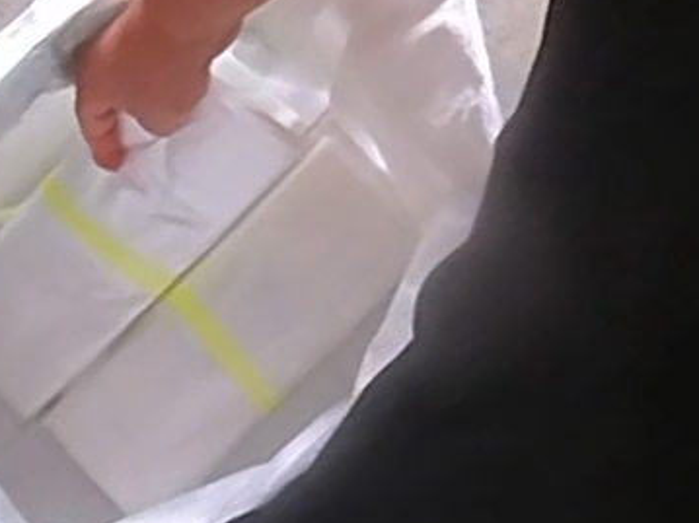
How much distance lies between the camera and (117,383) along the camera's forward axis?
77.7cm

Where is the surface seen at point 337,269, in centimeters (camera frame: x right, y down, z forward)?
(-0.9, 0.5, 81.5)

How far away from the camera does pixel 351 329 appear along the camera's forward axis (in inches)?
31.84

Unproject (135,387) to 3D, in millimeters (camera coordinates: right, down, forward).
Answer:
(-140, 82, 780)

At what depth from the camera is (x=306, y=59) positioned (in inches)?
29.30

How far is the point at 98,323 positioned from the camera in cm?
77.8

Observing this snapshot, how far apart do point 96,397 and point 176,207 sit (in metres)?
0.15

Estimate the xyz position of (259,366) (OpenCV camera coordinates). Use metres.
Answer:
(-0.060, 0.069, 0.797)

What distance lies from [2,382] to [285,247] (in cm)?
20.6

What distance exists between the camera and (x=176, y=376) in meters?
0.79

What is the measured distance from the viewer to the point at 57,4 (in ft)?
1.98

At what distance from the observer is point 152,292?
0.78 metres

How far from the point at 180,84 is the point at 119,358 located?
0.23 m

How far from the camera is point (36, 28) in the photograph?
23.65 inches

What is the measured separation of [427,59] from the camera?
24.63 inches
